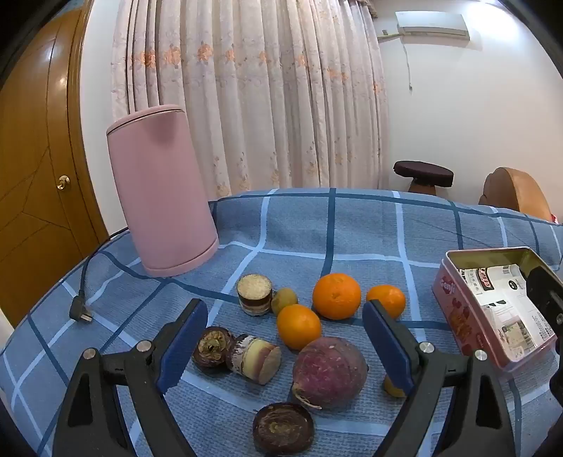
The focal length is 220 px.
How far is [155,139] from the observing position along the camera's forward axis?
203 mm

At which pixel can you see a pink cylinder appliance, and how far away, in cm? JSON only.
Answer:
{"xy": [160, 190], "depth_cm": 23.3}

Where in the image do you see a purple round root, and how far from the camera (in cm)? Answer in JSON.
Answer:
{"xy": [329, 373], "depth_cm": 10.6}

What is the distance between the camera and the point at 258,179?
1.17 metres

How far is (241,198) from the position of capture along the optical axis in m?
0.36

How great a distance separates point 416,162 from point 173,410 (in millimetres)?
2442

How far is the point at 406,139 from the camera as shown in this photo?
1.98 meters

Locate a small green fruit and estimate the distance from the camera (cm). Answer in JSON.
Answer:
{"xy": [284, 300], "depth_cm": 19.4}

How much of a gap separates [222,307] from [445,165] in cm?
260.6

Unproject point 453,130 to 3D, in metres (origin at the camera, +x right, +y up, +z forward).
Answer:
(1.809, 1.187, 1.530)

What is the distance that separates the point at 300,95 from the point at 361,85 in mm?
973

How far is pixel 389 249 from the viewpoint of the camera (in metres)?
0.27

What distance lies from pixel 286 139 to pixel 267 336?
122.0 cm

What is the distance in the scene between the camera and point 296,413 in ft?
0.34

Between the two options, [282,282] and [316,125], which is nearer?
[282,282]

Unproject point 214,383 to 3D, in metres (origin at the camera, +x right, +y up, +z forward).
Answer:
(-0.055, -0.113, 0.140)

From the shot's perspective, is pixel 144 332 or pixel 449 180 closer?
pixel 144 332

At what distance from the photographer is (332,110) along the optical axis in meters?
1.35

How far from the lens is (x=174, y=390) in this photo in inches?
5.10

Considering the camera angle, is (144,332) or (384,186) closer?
(144,332)
